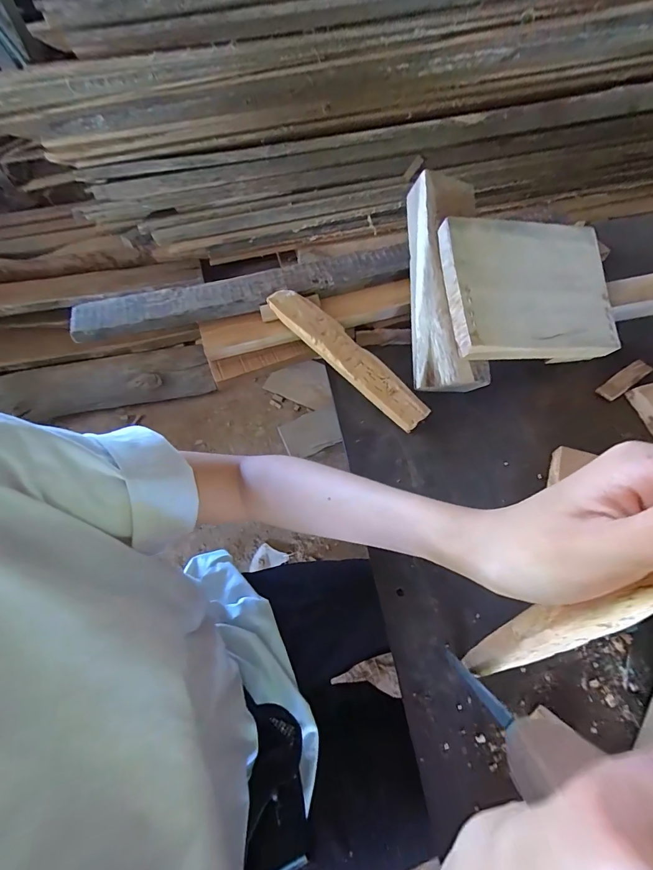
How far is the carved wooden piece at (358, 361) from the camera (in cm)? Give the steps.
Edge pixels: (277, 291), (422, 421)
Actual size ~ 20.8 cm
Apparent size = sqrt((422 - 277)**2 + (421 - 291)**2) = 195 px
Focal length ~ 380 px
Depth = focal length * actual size / apparent size = 380 * 20.8 / 195 = 40.5 cm
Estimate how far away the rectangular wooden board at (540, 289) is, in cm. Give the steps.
Edge pixels: (445, 289), (608, 290)
Actual size ~ 16.4 cm
Apparent size = sqrt((608 - 445)**2 + (290 - 289)**2) = 163 px
Depth = focal length * actual size / apparent size = 380 * 16.4 / 163 = 38.2 cm
